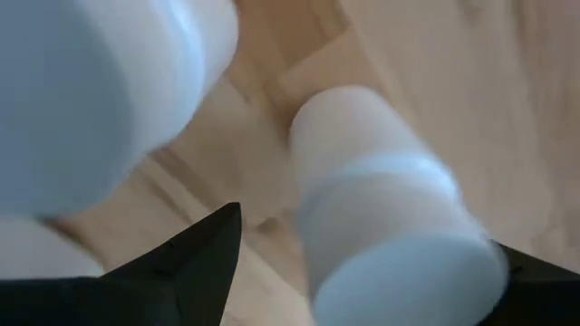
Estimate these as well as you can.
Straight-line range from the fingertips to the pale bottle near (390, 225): 0.057 m.
